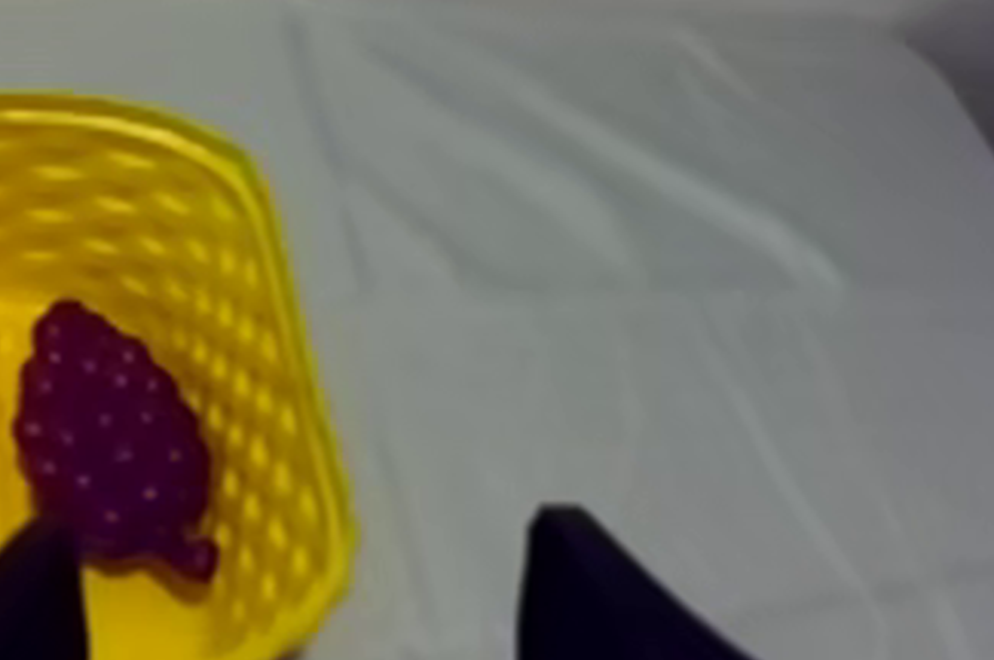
- Is the grapes too big across to fit between gripper fingers set to 9 centimetres? Write 1 for yes and 0 for no.
- 0
- To sit in the horizontal centre of the image, should the grapes move right or left?
- right
